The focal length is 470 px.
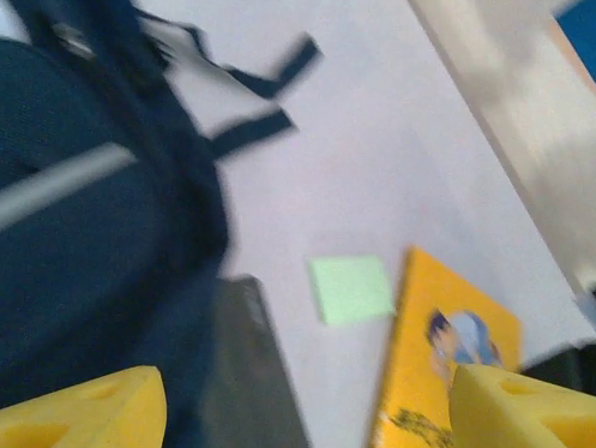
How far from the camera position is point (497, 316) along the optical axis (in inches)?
18.12

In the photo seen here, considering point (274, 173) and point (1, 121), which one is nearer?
point (1, 121)

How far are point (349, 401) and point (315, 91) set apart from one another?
0.285 meters

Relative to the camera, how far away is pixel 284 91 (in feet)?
1.426

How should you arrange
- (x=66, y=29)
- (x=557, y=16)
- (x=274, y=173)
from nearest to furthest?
(x=66, y=29)
(x=274, y=173)
(x=557, y=16)

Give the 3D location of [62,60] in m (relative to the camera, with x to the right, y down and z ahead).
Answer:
(-0.135, -0.094, 0.267)

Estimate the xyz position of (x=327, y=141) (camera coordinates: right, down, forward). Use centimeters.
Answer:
(2.8, -7.8, 44.3)

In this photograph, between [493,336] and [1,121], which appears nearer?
[1,121]

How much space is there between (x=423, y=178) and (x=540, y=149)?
0.233 m

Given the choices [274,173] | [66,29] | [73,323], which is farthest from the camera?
[274,173]

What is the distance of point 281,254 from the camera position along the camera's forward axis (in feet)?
1.189

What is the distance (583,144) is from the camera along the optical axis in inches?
23.35

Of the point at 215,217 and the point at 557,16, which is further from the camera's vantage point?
the point at 557,16

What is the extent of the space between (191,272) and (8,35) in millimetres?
164

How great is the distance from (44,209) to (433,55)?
1.832 ft

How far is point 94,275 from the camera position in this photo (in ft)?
0.694

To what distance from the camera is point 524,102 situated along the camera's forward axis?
0.629m

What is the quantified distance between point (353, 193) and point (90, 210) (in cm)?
25.8

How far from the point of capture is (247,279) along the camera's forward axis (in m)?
0.310

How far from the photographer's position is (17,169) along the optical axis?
21.6cm

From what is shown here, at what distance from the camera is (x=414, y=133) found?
53.1 cm

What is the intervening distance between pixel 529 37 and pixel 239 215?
48.7 cm

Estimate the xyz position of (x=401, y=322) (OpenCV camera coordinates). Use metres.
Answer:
(0.086, 0.082, 0.393)
